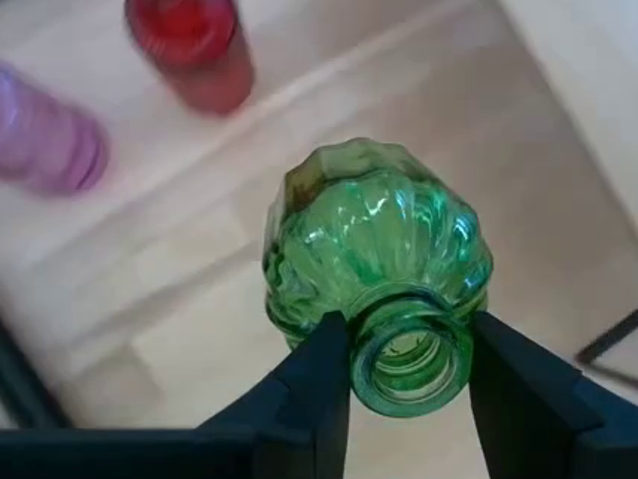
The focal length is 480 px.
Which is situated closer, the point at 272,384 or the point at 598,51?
the point at 272,384

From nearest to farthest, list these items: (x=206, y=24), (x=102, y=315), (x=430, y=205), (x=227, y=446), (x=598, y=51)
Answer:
(x=227, y=446) < (x=430, y=205) < (x=598, y=51) < (x=206, y=24) < (x=102, y=315)

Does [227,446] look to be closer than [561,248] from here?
Yes

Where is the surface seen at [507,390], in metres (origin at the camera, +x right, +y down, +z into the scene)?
(0.031, 0.024, 0.075)

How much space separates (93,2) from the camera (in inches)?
13.55

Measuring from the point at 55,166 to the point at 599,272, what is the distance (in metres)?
0.378

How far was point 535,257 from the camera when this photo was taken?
1.147ft

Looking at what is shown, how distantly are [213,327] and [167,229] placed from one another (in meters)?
0.075

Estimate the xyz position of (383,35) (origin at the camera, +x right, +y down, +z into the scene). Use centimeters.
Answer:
(4.8, -14.9, 35.2)

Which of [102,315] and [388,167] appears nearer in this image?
[388,167]

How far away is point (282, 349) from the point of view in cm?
34.1

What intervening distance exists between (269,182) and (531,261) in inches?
7.96

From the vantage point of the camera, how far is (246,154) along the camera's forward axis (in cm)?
34.5

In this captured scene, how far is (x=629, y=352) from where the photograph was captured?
0.349m

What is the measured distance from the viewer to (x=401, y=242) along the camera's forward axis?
0.352 ft

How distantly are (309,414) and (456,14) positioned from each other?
36.4cm

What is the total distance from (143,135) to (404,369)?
0.297 metres

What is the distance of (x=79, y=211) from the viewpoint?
339 millimetres

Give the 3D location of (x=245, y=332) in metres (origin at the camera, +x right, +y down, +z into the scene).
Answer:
(-0.050, 0.064, 0.340)

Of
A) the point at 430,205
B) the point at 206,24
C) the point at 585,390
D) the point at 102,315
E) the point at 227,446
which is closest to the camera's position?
the point at 227,446

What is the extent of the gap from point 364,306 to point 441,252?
0.073 feet

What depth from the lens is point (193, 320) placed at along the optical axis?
33.9cm

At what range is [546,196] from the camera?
35.1 cm
